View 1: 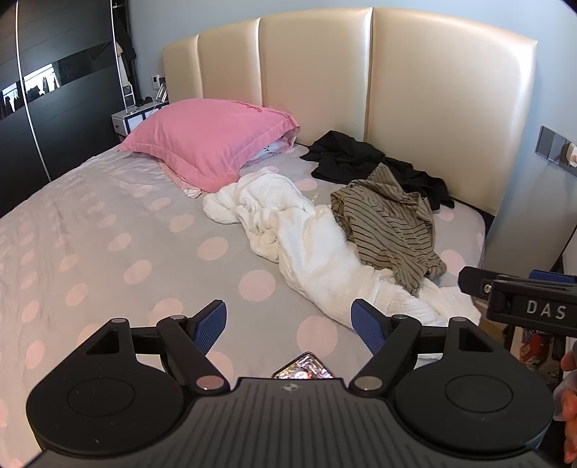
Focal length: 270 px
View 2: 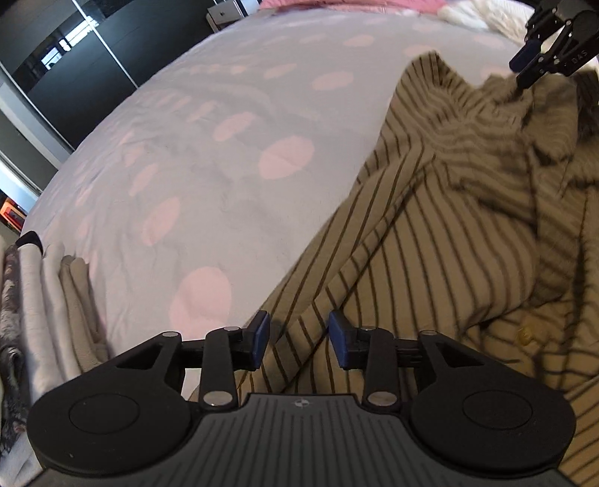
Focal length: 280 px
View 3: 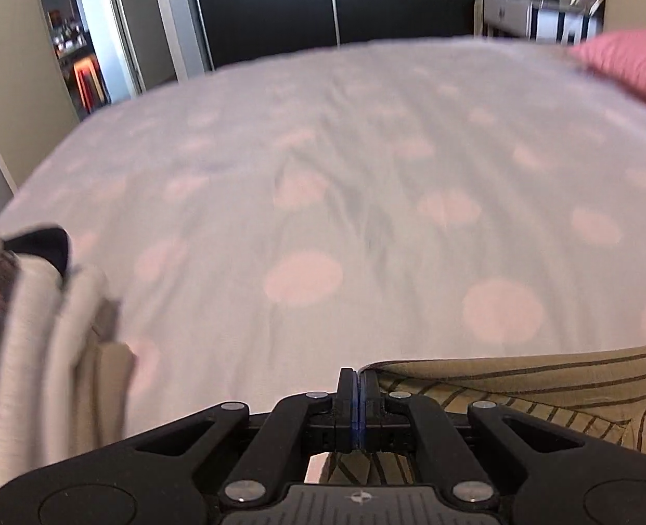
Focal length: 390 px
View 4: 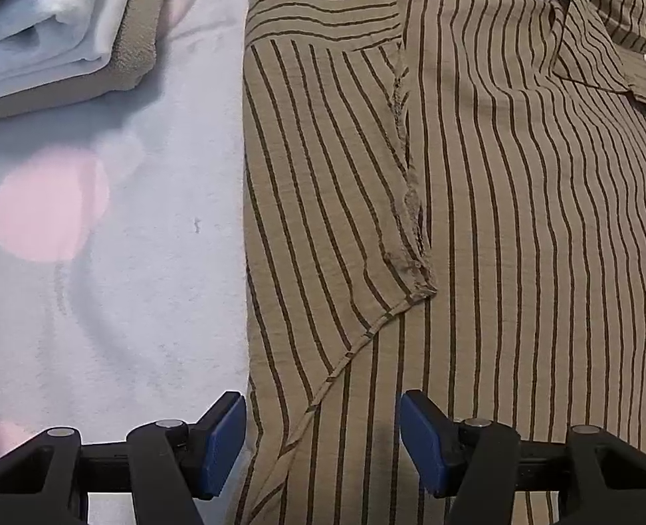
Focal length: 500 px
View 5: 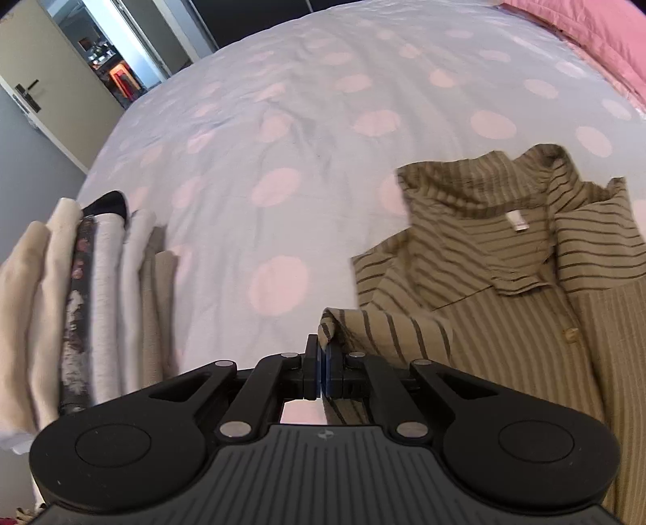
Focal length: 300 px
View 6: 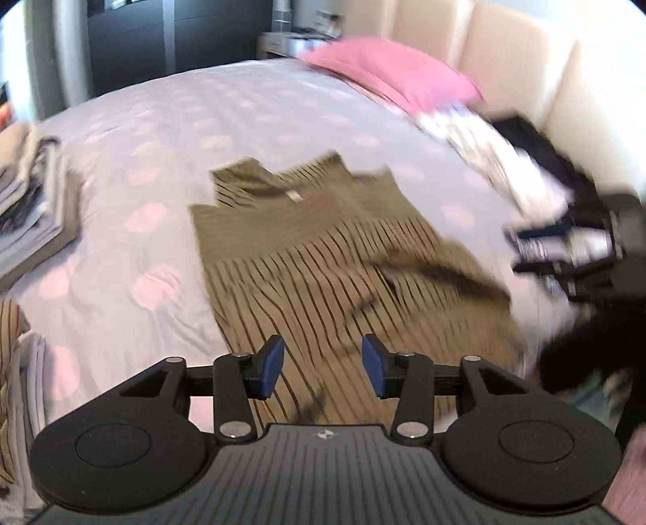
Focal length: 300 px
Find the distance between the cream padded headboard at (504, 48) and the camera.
Approx. 72.7 centimetres
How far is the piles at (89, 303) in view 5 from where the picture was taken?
Approx. 22.2 centimetres
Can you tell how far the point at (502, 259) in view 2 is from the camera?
Approx. 12.0 centimetres
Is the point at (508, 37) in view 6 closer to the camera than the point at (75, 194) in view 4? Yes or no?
No
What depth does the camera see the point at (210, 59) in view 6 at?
Approx. 160.2 centimetres
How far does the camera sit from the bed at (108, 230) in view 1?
Approx. 62.5 centimetres
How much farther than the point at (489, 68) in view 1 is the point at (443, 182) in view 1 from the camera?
Approx. 21.6 centimetres
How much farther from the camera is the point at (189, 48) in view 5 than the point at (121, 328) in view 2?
101.8 centimetres
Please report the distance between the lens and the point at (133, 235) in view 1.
Approx. 60.0 centimetres
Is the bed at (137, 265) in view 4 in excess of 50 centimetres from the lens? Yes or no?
No
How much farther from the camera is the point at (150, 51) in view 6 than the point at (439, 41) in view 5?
86.3 centimetres
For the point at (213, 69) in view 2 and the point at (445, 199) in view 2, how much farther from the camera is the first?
Approx. 46.0 centimetres
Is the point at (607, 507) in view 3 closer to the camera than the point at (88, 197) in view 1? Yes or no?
Yes
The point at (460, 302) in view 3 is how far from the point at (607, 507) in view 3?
Approx. 25.6 centimetres
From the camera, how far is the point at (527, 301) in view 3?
Approx. 27.7 centimetres
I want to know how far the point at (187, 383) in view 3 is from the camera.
Approx. 27.0 centimetres
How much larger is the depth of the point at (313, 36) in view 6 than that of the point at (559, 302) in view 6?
Approx. 98.8 centimetres
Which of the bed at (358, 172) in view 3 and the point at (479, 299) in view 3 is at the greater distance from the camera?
The bed at (358, 172) in view 3
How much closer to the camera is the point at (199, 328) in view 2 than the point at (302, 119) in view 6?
46.3 centimetres
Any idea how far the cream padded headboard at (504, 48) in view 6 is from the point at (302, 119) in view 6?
Approx. 81.7 centimetres
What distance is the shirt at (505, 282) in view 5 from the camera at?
Approx. 22.0 centimetres
